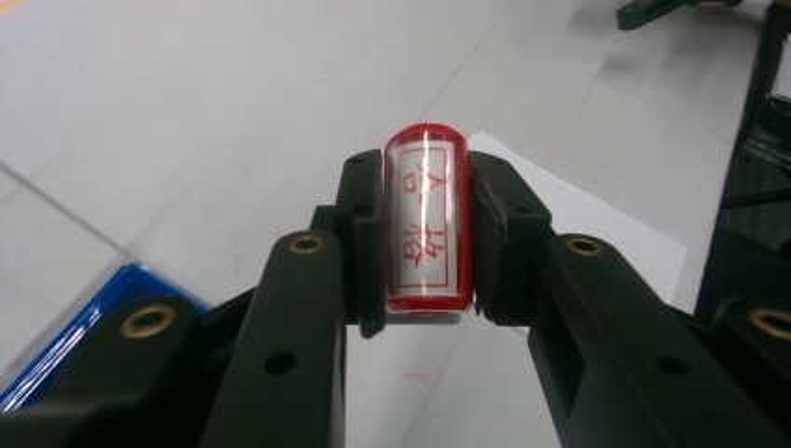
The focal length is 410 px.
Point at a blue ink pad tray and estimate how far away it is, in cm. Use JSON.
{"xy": [56, 344], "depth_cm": 18.2}
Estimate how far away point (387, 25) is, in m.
0.321
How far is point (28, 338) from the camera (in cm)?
19.6
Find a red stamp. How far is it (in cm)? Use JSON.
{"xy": [424, 224], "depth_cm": 9.8}
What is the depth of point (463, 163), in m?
0.104
